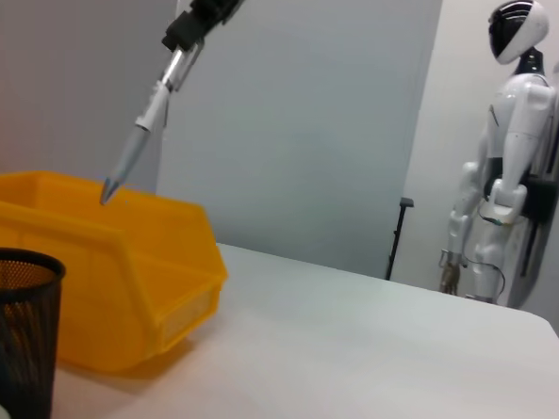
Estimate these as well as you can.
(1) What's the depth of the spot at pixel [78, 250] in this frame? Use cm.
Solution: 42.4 centimeters
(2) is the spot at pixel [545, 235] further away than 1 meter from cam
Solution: Yes
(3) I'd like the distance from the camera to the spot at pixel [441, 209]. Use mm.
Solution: 2613 millimeters
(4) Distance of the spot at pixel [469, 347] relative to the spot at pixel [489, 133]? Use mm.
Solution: 1600 millimeters
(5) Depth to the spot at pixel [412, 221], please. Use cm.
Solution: 266.5 centimeters
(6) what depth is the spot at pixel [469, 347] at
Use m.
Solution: 0.627 meters
